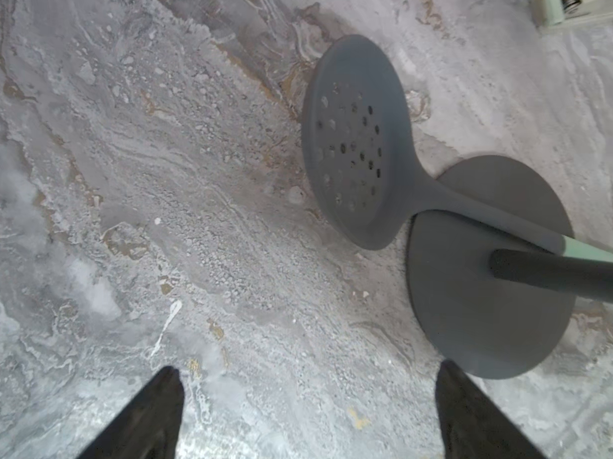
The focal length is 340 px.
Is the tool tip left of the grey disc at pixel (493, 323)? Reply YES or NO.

YES

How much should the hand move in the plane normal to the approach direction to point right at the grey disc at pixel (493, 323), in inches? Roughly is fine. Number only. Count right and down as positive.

5, 3

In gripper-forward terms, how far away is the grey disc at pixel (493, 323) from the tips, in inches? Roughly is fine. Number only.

4

